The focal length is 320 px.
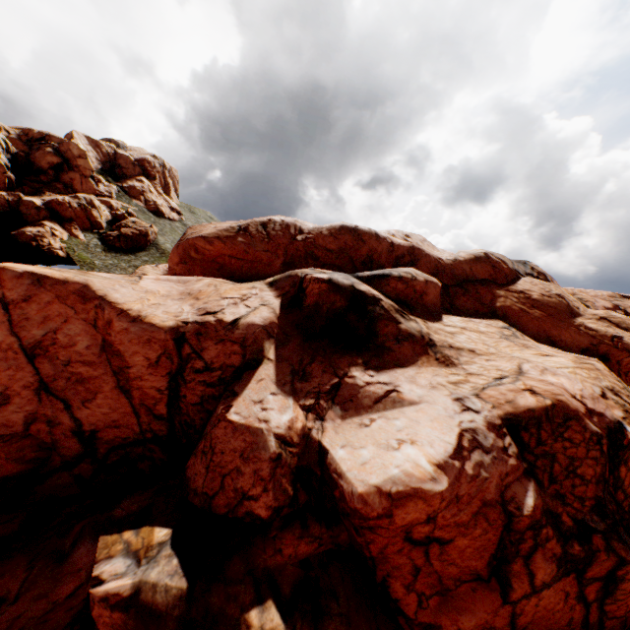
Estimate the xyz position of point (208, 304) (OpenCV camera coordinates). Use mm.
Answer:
(-6172, -597, 18203)

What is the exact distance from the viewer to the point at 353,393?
15.4 metres

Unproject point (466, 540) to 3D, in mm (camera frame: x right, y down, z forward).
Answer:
(5149, 7699, 10734)

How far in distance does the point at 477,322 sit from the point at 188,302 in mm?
19667

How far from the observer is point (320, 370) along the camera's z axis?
16359mm

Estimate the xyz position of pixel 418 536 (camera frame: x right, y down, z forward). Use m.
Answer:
(3.46, 7.40, 10.50)

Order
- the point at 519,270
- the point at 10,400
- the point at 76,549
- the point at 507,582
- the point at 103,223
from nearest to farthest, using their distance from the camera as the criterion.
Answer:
the point at 507,582, the point at 76,549, the point at 10,400, the point at 519,270, the point at 103,223

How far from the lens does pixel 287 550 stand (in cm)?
1126

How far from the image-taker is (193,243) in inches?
982

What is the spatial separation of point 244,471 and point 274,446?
143cm

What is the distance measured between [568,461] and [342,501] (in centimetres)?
875

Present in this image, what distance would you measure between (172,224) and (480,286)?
7106 centimetres

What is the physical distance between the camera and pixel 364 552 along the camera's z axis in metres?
10.9

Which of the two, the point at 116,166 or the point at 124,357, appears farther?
the point at 116,166

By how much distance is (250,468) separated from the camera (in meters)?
12.2

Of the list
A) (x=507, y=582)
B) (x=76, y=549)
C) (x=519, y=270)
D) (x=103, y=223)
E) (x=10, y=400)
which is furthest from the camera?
(x=103, y=223)

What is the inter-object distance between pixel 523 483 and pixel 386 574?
5.90 meters

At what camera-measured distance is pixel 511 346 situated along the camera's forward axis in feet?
62.0

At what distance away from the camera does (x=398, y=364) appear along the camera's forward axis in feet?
55.6

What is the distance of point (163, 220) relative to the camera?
241ft

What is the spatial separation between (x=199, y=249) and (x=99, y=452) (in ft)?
49.8

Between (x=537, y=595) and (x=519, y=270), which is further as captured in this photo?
(x=519, y=270)

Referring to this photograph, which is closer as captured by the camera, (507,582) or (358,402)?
(507,582)
